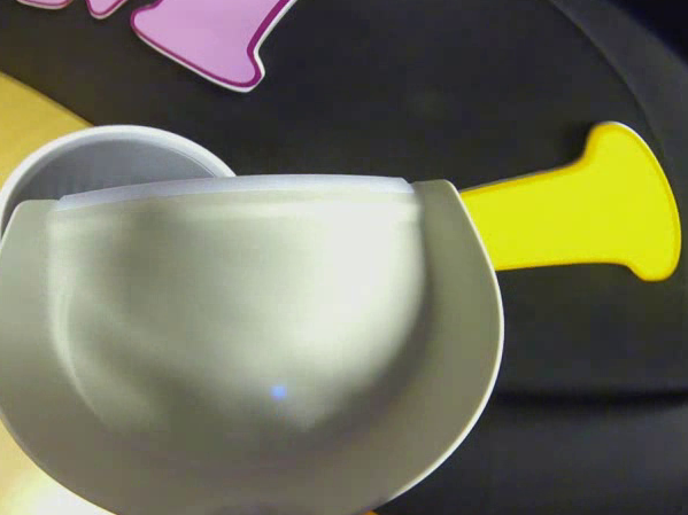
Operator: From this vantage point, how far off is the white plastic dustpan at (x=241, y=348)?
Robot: 15.2 cm
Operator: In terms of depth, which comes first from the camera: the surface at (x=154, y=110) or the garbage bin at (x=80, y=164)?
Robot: The garbage bin at (x=80, y=164)
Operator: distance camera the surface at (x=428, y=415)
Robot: 13.2 cm
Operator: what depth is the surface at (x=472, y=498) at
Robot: 47.2 cm
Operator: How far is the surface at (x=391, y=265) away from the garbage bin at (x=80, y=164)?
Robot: 28.7 cm
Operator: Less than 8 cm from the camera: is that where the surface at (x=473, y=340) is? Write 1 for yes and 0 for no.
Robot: 0
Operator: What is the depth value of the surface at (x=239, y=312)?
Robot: 15.6 cm
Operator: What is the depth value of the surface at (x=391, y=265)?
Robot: 17.5 cm
